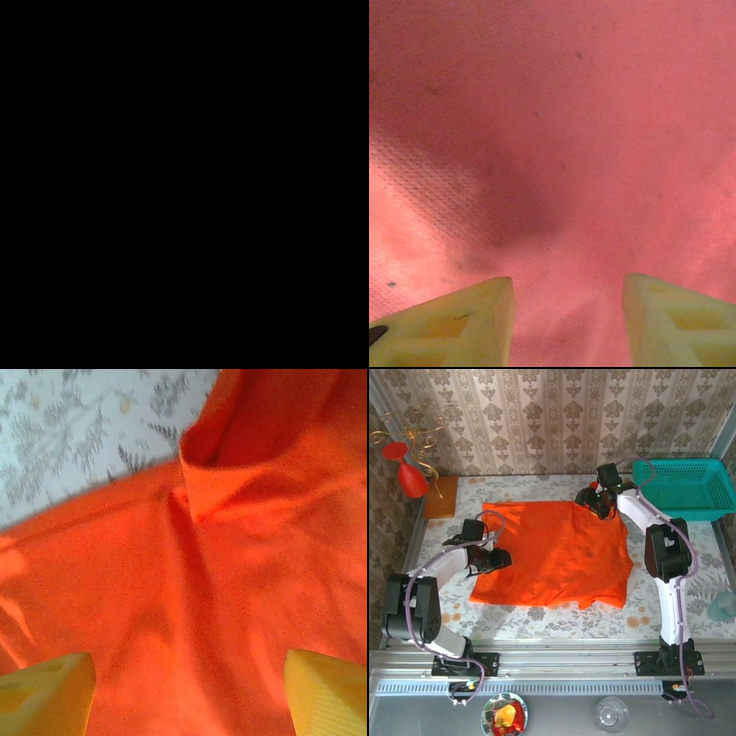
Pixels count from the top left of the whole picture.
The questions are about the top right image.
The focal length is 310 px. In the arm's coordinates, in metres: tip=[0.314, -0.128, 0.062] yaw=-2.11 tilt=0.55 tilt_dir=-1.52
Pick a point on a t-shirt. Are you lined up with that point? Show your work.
T-shirt: at (568, 130)
Going straight down, the gripper lands at: (519, 241)
Offset right in the image ≈ 0.024 m
Offset up in the image ≈ 0.048 m
Image right, in the arm's axes = (cos(yaw), sin(yaw)) = (cos(-2.11), sin(-2.11)) = (-0.513, -0.858)
Image up, in the arm's axes = (-sin(yaw), cos(yaw)) = (0.858, -0.513)
Move = offset right × image right + offset up × image up = 0.024 × (-0.513, -0.858) + 0.048 × (0.858, -0.513) = (0.029, -0.045) m
Target = tip + move = (0.314, -0.128) + (0.029, -0.045) = (0.343, -0.173) m
Distance to move = √(0.029² + (-0.045)²) = 0.054 m
Lined up (within 0.02 m)? 0.054 ≥ 0.02, so no
